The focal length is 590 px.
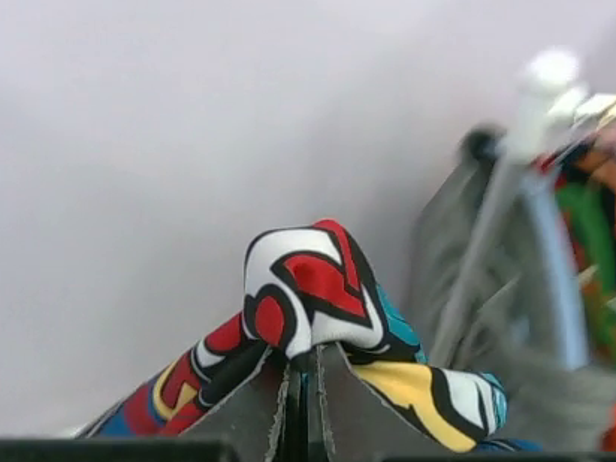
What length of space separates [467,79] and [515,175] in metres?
0.252

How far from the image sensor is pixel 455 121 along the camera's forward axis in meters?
0.647

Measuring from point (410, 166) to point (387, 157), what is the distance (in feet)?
0.112

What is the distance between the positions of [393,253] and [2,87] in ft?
1.487

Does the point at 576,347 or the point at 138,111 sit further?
the point at 138,111

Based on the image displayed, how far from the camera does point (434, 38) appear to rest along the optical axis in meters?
0.580

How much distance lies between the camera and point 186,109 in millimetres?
513

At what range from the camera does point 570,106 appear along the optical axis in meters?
0.365

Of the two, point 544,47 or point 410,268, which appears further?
point 410,268

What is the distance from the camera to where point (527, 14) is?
61.1 centimetres

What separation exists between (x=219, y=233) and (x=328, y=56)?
0.202 m

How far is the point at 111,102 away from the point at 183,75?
63mm

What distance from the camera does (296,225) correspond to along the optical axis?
0.631 meters

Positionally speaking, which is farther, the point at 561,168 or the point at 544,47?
the point at 544,47

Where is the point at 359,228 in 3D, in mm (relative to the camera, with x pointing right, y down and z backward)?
(59, -3, -671)

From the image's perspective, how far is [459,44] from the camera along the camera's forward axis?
597 millimetres

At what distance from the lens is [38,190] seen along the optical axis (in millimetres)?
493

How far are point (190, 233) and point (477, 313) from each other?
28.4cm

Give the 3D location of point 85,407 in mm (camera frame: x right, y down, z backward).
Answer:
(-248, 197, -643)

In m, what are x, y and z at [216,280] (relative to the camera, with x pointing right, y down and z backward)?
(-0.098, 0.053, -0.625)

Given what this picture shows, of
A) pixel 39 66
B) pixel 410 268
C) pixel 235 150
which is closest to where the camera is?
pixel 39 66

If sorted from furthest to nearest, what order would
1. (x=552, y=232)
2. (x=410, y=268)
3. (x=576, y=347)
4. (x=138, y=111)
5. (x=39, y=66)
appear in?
(x=410, y=268) → (x=138, y=111) → (x=39, y=66) → (x=552, y=232) → (x=576, y=347)

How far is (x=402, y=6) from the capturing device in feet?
1.805
